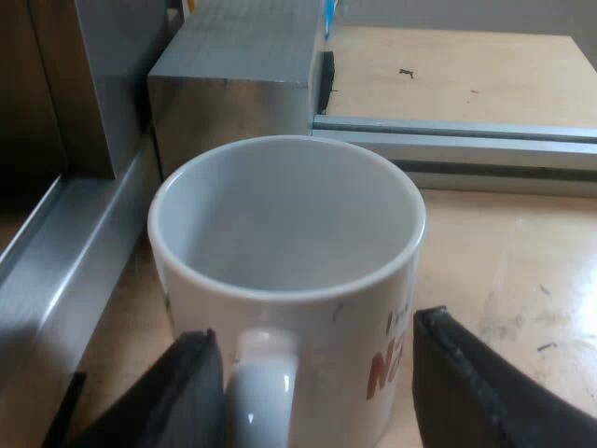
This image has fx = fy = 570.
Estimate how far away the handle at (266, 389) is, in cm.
13.8
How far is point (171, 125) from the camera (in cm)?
28.4
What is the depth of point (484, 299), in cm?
27.2
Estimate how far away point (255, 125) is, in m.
0.281
